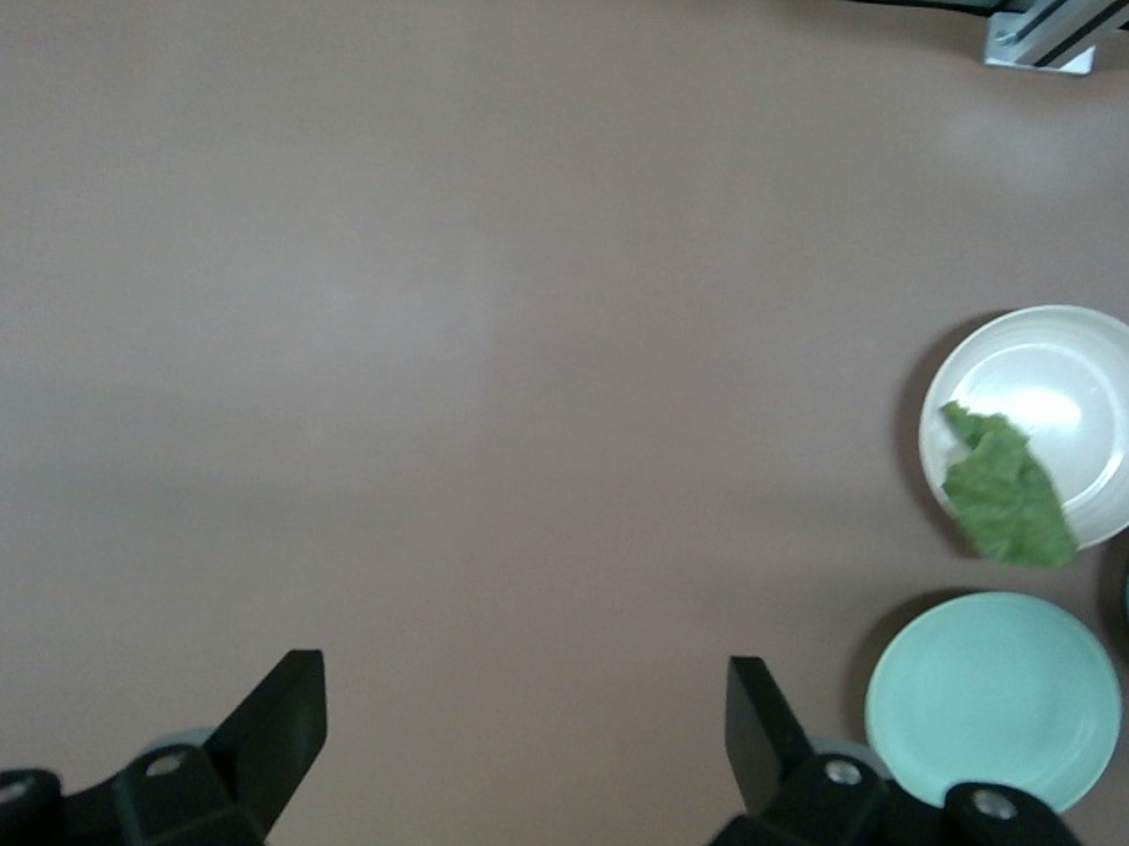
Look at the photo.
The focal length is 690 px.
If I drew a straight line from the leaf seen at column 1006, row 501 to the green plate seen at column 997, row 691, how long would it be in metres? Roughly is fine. 0.16 meters
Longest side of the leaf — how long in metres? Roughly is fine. 0.13 meters
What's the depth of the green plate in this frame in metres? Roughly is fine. 0.57 meters
